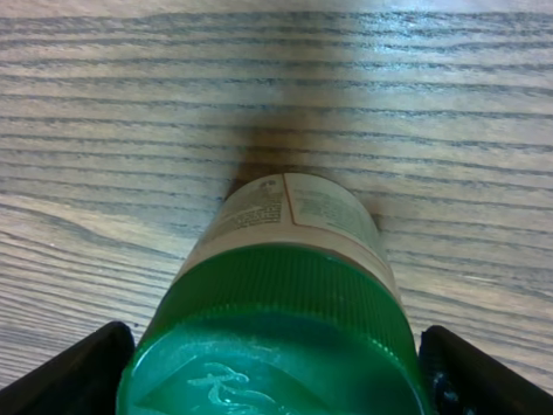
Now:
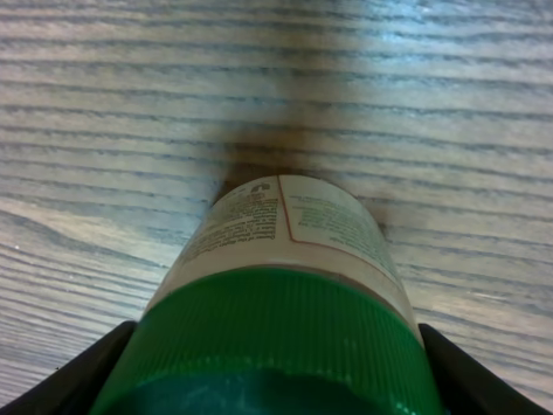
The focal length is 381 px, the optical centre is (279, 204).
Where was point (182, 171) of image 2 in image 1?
[200, 172]
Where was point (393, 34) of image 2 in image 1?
[383, 46]
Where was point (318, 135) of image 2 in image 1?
[320, 136]
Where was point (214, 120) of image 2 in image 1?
[227, 126]
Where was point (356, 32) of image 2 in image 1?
[350, 45]
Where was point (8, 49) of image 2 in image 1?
[47, 69]
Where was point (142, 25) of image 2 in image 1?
[163, 44]
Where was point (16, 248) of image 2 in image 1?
[52, 245]
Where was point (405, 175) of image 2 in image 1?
[398, 170]
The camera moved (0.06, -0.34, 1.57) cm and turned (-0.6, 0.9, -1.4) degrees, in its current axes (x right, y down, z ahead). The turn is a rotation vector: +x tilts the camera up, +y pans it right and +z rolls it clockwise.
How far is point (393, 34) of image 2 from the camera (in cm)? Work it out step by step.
Same point in image 1: (383, 46)
Lens distortion: small
Corrected for the turn = (383, 46) rotated by (0.6, -0.9, 1.4) degrees = (381, 45)
Disparity in x = 381 - 393 = -12 px
Pixels from centre = 381 - 279 = 102 px
Depth = (focal length · move right - pixels from centre · move ahead) / disparity = (381 · 0.06 - 102 · 1.57) / (-12) = (22.86 - 160.14) / (-12) = -137.28 / (-12) = 11.4 cm
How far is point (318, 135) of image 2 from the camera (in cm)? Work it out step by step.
Same point in image 1: (320, 136)
Lens distortion: small
Corrected for the turn = (320, 136) rotated by (0.6, -0.9, 1.4) degrees = (316, 133)
Disparity in x = 316 - 318 = -2 px, too small to triangulate
Estimated depth ≈ 12.3 cm
